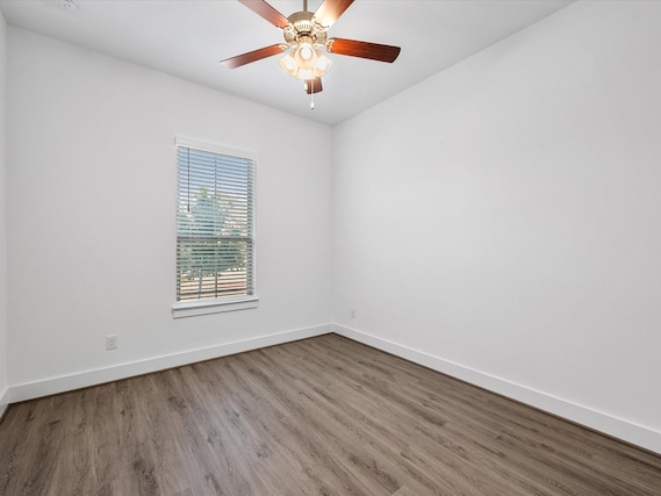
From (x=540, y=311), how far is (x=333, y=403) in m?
1.76

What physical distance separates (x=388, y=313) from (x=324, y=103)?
2.65m

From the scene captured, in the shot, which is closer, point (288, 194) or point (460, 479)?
point (460, 479)

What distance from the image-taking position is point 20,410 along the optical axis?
219 centimetres

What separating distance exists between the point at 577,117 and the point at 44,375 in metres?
4.55

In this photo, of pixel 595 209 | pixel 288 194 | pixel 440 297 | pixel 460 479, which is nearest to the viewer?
pixel 460 479

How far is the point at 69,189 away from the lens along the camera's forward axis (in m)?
2.51

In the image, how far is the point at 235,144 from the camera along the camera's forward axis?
3.44 meters

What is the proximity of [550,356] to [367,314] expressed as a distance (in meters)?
1.94

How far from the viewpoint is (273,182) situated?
3778 millimetres

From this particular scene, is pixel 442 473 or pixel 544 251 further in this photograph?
pixel 544 251

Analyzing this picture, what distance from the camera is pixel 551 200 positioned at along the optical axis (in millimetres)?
2279

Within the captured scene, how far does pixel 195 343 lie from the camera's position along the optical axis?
316cm

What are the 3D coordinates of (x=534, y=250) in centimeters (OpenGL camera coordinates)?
(160, -2, -236)

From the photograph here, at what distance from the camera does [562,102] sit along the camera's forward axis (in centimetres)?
221

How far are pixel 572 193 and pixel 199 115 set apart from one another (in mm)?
3465

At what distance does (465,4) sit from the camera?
2151 mm

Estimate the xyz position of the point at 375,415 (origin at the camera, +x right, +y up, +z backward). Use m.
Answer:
(0.33, -1.23, -2.21)

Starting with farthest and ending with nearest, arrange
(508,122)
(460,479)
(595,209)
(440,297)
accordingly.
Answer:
(440,297)
(508,122)
(595,209)
(460,479)

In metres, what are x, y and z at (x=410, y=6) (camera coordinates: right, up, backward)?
(0.58, 1.76, -2.18)

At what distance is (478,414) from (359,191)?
2717mm

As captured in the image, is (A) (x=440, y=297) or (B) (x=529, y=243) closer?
(B) (x=529, y=243)

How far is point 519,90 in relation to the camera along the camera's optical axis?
2.44 meters
